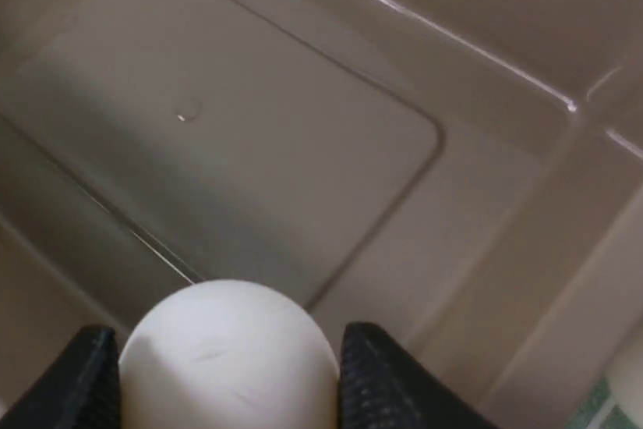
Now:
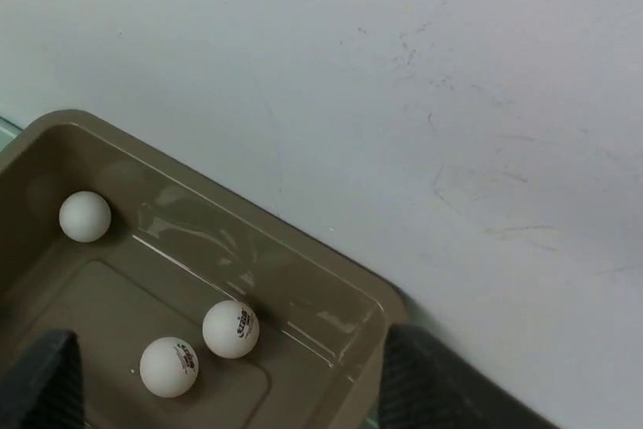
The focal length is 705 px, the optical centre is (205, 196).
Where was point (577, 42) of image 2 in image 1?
out of view
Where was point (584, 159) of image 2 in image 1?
out of view
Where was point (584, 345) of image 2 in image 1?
out of view
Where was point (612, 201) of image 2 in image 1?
out of view
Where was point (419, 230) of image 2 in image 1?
out of view
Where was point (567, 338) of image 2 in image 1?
out of view
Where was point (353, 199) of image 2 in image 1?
out of view
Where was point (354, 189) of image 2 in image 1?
out of view
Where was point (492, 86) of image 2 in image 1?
out of view
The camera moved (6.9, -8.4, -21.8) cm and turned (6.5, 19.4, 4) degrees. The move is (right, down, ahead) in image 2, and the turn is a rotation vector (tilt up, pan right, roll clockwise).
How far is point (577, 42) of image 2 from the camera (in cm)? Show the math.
Same point in image 1: out of view, so can't triangulate
Depth by eye ≈ 23.6 cm
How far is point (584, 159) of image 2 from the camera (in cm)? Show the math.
Same point in image 1: out of view, so can't triangulate
Depth by eye ≈ 27.3 cm
